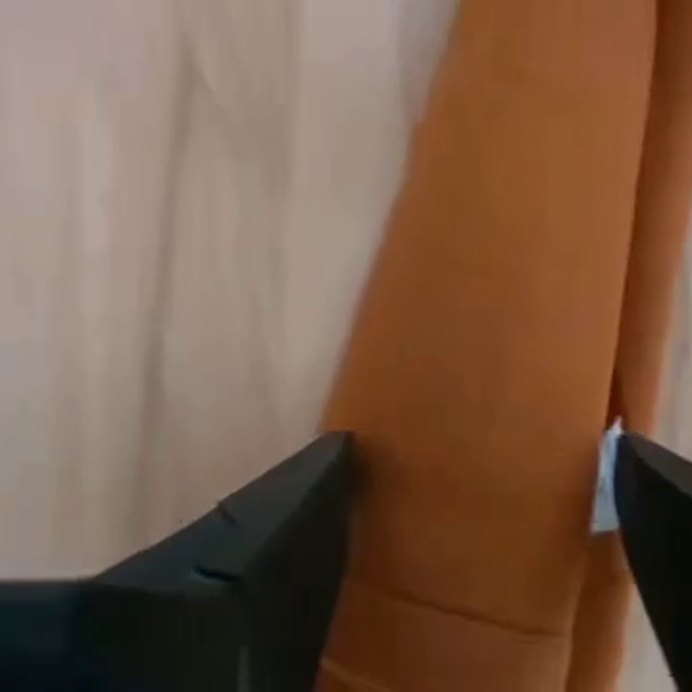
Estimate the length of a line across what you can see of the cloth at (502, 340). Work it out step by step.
Real span: about 6.8 cm
Edge pixels: (359, 316), (658, 367)
Span in pixels = sqrt((658 - 359)^2 + (367 - 316)^2) = 303 px
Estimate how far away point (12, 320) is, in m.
0.13
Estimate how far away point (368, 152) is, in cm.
14.2
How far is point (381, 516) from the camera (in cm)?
11.6
